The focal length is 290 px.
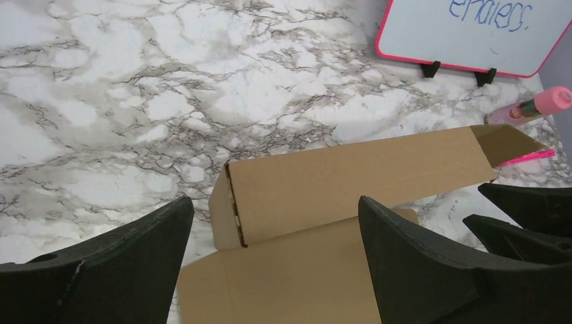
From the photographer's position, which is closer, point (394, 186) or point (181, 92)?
point (394, 186)

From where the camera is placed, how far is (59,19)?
1.194 ft

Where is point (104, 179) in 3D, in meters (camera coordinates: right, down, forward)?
(-0.217, 0.016, 0.340)

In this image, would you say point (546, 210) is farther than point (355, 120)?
No

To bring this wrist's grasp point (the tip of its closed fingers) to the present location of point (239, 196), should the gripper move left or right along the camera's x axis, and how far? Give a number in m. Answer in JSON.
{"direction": "left", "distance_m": 0.028}

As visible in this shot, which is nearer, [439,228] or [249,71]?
[249,71]

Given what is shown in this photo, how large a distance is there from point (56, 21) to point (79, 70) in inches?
2.79

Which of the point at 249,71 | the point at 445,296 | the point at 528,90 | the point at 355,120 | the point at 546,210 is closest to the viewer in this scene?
the point at 445,296

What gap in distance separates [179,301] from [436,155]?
12.59 inches

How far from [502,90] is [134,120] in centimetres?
72.8

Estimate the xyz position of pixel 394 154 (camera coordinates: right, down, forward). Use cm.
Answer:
(9.5, -1.0, 26.2)

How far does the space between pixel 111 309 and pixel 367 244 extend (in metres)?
0.100

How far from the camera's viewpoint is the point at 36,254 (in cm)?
30.3

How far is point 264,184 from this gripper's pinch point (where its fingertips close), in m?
0.066

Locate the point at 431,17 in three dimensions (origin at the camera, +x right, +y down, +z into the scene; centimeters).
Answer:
(24.1, -24.9, 48.8)

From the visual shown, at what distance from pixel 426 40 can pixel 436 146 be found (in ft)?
1.067

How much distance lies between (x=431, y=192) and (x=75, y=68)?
0.427 m

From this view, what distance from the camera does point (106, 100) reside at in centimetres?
36.1

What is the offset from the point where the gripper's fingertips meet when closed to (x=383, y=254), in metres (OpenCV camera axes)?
(0.044, 0.016, -0.037)

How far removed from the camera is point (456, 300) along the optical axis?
6.4cm

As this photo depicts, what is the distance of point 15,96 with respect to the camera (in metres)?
0.329

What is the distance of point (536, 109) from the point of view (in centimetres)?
50.8

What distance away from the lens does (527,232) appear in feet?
0.918

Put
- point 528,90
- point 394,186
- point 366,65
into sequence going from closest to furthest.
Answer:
point 394,186
point 366,65
point 528,90

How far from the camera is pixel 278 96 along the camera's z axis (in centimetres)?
44.4

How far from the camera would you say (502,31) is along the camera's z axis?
0.544 meters

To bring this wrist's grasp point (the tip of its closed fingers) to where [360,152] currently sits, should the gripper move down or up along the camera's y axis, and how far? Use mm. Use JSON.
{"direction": "up", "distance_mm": 30}
